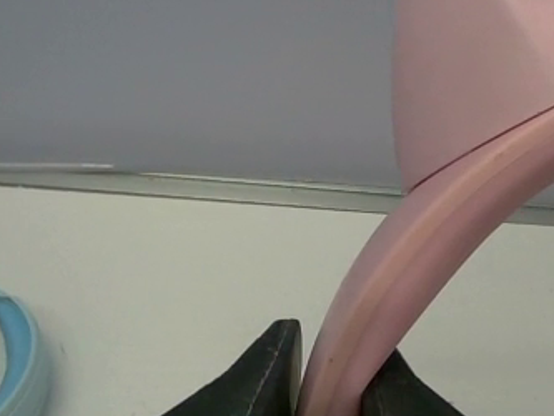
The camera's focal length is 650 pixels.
Check whether the distance from the camera to the surface at 232,383 exceeds 0.04 metres.
Options: Yes | No
-> Yes
is the surface at 443,203 behind the surface at 12,180 depth-wise
Options: No | Yes
-> No
What's the distance to the surface at 74,285 from the camera position?
Options: 0.634 metres | 1.016 metres
-> 0.634 metres
what depth is the surface at 479,137 at
Options: 0.101 metres | 0.196 metres
-> 0.101 metres
Does the camera see the surface at 17,335 at a greater distance than the surface at 5,59?
Options: No | Yes
-> No
distance from the surface at 479,137 to the surface at 17,335?
Options: 0.875 metres | 0.501 metres
-> 0.501 metres
How far apart, point to point, are the surface at 5,59 and the surface at 74,285?
Options: 0.219 metres | 0.481 metres
-> 0.219 metres
